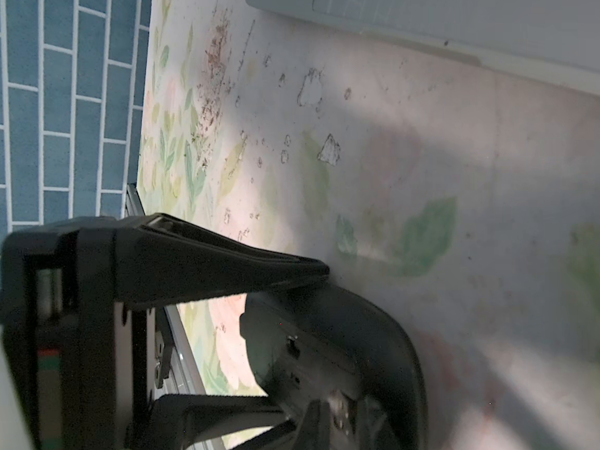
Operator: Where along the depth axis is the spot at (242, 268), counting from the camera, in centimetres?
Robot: approx. 13.2 centimetres
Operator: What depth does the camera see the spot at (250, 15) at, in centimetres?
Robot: approx. 23.8 centimetres
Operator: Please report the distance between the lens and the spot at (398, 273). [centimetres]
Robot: approx. 12.7 centimetres
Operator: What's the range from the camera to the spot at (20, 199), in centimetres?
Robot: approx. 64.6 centimetres
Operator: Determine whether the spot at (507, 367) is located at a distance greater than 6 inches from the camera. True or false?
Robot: false
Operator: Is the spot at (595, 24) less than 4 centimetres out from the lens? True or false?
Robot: false
